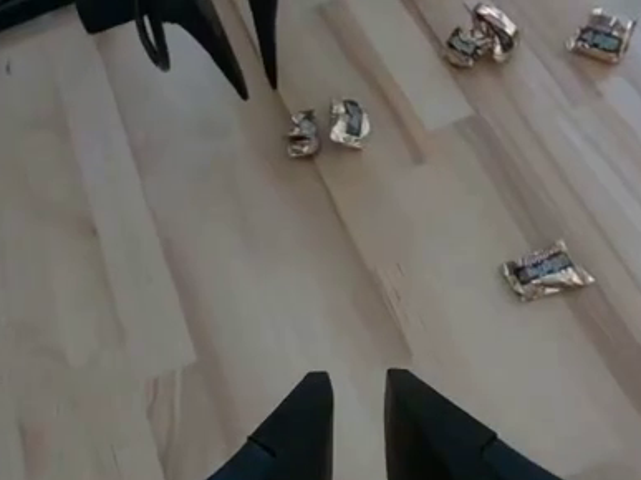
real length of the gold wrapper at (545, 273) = 4 cm
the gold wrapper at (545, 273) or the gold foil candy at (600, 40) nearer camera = the gold wrapper
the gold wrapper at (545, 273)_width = 3 cm
